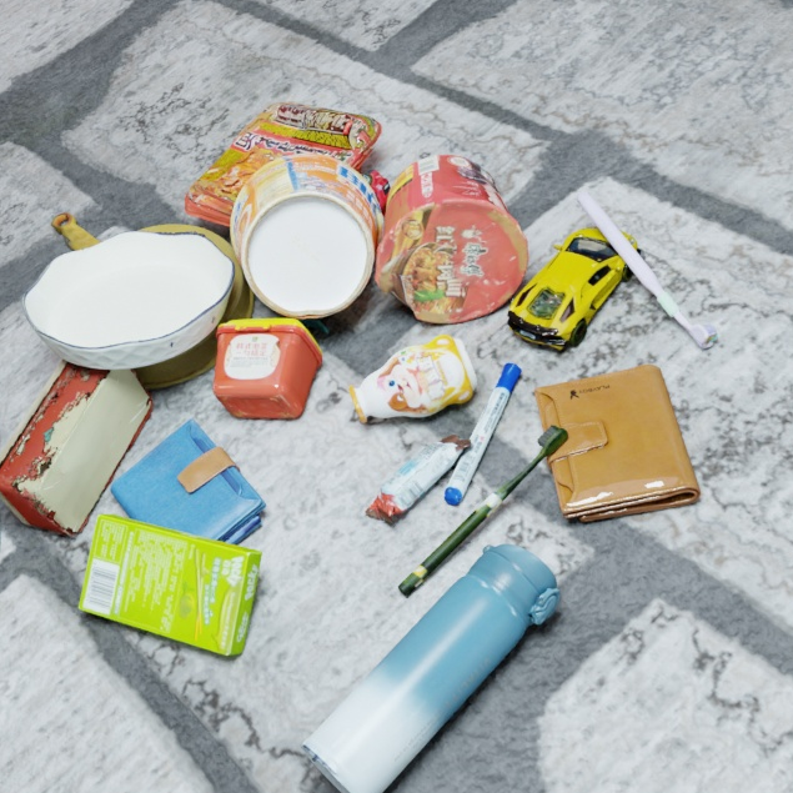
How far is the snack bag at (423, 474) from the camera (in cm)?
96.6
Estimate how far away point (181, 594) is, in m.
0.95
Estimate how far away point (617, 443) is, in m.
0.91
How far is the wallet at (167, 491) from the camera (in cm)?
102.8
